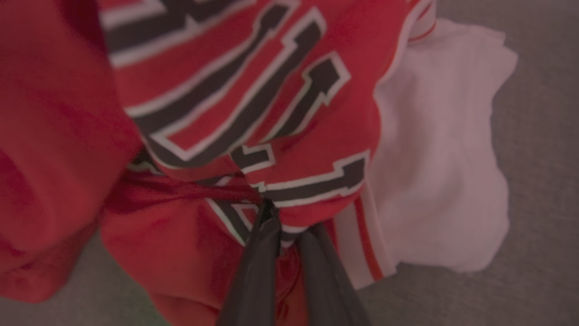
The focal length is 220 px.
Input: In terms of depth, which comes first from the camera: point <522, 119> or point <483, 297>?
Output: Point <483, 297>
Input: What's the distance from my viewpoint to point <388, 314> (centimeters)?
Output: Roughly 9 cm
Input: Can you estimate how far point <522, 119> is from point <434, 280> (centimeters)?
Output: Roughly 11 cm
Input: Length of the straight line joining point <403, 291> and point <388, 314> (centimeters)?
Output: Roughly 1 cm
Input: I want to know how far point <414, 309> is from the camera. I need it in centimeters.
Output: Roughly 9 cm
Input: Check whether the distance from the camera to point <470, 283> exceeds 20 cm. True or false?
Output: False
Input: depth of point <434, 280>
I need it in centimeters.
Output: Roughly 10 cm
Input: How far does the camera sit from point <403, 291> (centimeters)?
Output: Roughly 10 cm
